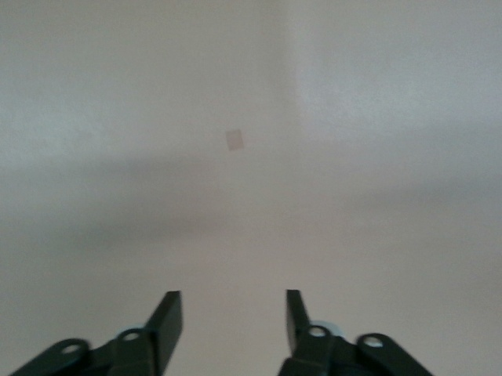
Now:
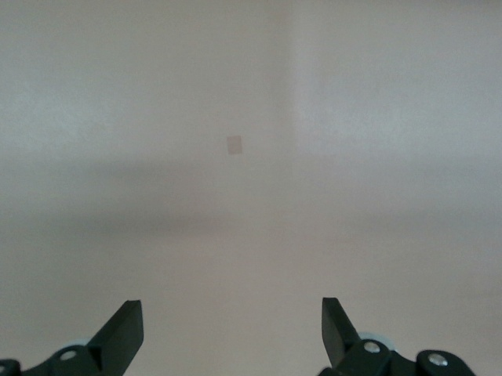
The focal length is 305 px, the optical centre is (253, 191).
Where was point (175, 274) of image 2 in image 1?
[186, 284]
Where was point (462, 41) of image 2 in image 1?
out of view
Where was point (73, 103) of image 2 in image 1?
[54, 113]
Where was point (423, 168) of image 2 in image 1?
[446, 143]
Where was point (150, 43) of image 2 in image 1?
[129, 36]
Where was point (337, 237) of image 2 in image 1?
[356, 229]
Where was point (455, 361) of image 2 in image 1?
on the gripper
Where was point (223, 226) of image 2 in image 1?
[231, 229]
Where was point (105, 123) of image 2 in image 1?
[92, 130]
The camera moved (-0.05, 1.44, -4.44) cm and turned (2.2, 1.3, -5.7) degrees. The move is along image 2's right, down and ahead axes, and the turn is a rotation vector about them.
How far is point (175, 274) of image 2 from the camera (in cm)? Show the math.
Same point in image 1: (186, 284)
Lens distortion: small
With the camera's turn undone = (186, 284) rotated by (-2.2, -1.3, 5.7) degrees = (168, 290)
Parallax in y = 290 - 274 = 16 px
Pixels from centre = 290 - 191 = 99 px
Depth = (focal length · move down - pixels from centre · move ahead) / parallax = (305 · 1.44 - 99 · (-4.44)) / 16 = (439.2 - (-439.56)) / 16 = 878.76 / 16 = 54.9 cm
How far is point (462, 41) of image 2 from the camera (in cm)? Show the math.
Same point in image 1: out of view, so can't triangulate
Estimated depth ≈ 49.4 cm
